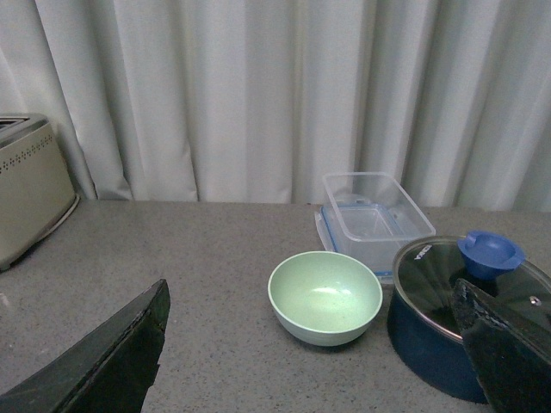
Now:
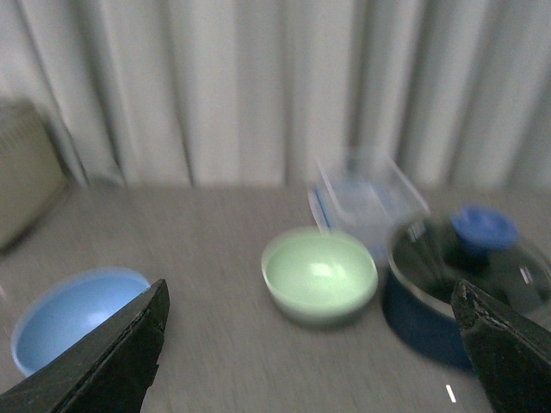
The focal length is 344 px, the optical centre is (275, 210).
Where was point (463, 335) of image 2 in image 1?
on the gripper
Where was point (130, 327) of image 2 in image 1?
on the gripper
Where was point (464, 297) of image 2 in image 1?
on the gripper
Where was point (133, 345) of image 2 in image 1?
on the gripper
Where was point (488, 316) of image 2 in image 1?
on the gripper
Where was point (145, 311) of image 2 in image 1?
on the gripper
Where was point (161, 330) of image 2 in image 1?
on the gripper
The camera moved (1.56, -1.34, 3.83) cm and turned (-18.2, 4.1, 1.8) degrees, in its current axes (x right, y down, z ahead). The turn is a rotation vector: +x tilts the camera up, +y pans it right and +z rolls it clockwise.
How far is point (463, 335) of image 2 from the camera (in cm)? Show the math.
Match in image 1: it moves with the camera, so can't triangulate
Estimated depth: about 9.6 cm
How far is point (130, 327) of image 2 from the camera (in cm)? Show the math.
Match in image 1: it moves with the camera, so can't triangulate
Estimated depth: about 7.9 cm
